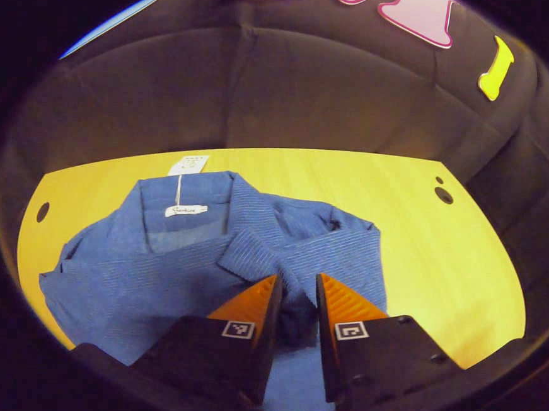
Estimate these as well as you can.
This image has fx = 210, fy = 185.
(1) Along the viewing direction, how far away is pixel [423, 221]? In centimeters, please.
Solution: 25.3
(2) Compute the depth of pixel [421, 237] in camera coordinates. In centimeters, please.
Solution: 22.9
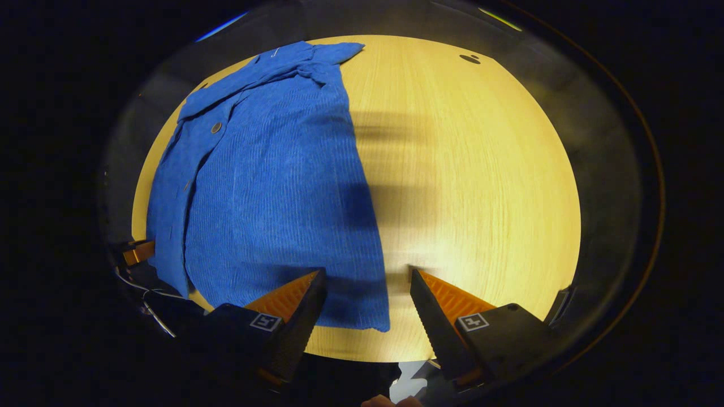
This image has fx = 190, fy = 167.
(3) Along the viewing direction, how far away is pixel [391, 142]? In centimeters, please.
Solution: 17.3
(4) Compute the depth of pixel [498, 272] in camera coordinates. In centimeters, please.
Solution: 13.6
